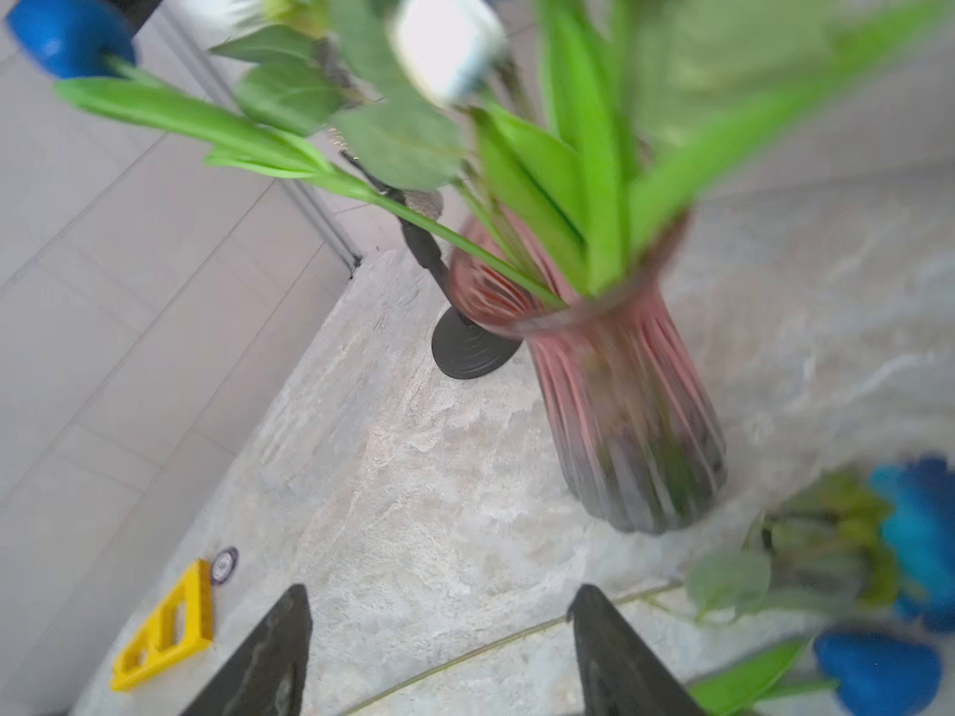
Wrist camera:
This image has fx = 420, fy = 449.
Input: Taking x to grow rightward, would the offset dx = x_centre - x_object for the green leaf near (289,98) be negative or positive?
A) positive
B) negative
Output: A
Input: Which way does the green leaf travel if it's shoved inward, toward the photo's middle, right or left?
A) left
B) right
Output: B
